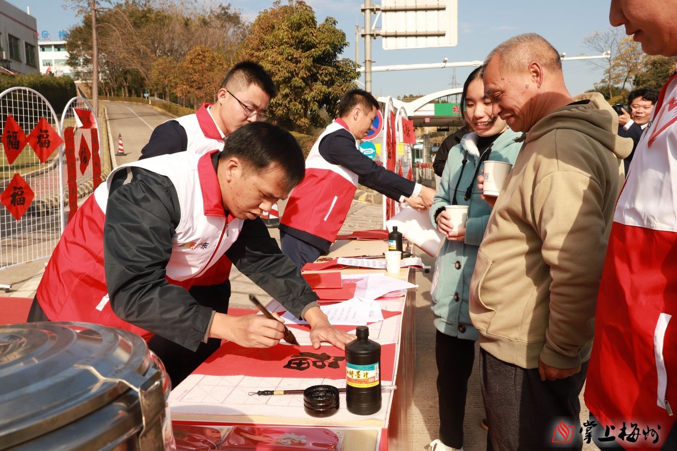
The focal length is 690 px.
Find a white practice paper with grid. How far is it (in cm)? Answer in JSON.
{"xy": [256, 405], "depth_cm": 146.7}
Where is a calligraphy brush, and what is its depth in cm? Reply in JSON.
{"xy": [302, 391], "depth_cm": 150.3}
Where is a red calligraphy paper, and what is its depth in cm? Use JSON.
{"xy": [287, 362], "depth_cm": 169.6}
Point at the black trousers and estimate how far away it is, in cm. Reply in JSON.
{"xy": [183, 355], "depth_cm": 210.3}
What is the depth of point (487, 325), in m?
1.62
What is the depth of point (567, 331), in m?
1.46
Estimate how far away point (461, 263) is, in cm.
204.1
